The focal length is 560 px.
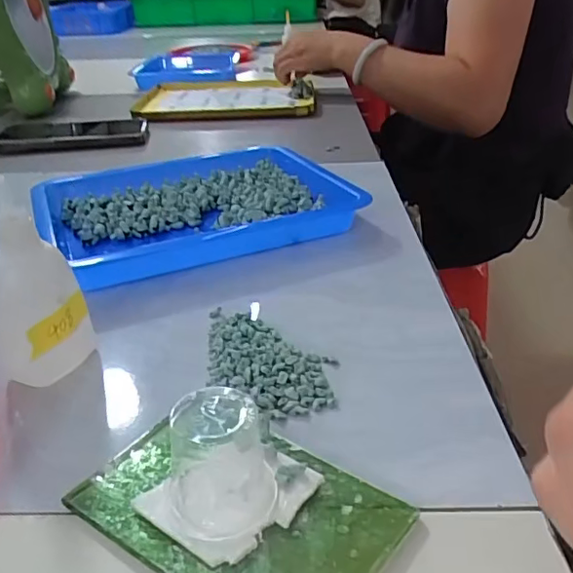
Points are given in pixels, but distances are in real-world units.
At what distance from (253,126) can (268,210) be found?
1.057ft

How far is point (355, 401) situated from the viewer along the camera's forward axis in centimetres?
24.3

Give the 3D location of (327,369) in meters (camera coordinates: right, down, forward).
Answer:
(0.019, 0.039, 0.259)

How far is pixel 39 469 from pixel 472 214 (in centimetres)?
88.9

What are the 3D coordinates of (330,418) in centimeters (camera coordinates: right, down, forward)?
(1.9, 5.5, 23.3)

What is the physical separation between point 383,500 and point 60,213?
32.8 cm

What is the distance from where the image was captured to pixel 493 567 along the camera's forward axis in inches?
6.90

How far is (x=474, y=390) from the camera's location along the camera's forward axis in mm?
245

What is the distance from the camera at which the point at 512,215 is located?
97.7 cm

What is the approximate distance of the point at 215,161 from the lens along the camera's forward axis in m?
0.482

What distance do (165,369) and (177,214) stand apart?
16.5 cm

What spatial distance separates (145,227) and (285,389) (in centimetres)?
20.1

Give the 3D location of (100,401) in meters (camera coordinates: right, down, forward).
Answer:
(-0.083, 0.052, 0.249)

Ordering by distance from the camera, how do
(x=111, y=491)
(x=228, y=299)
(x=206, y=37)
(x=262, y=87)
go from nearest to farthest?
(x=111, y=491), (x=228, y=299), (x=262, y=87), (x=206, y=37)

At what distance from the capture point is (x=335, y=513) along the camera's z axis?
18.7 cm

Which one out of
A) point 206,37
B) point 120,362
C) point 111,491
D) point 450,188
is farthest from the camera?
point 206,37

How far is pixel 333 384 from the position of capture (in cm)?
25.1

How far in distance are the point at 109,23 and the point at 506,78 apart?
109.8 centimetres

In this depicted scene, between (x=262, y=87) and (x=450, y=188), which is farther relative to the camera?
(x=450, y=188)

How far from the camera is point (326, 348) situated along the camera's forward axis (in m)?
0.274

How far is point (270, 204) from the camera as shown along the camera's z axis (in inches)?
15.84

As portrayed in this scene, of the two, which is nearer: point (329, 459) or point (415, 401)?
point (329, 459)
